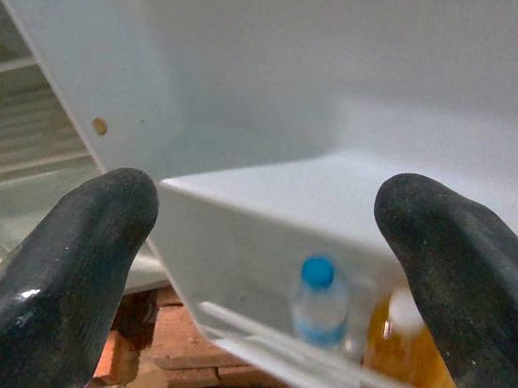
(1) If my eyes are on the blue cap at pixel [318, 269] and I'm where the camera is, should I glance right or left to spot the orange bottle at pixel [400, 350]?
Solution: right
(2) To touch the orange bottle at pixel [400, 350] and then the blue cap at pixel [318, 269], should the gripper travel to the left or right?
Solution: left
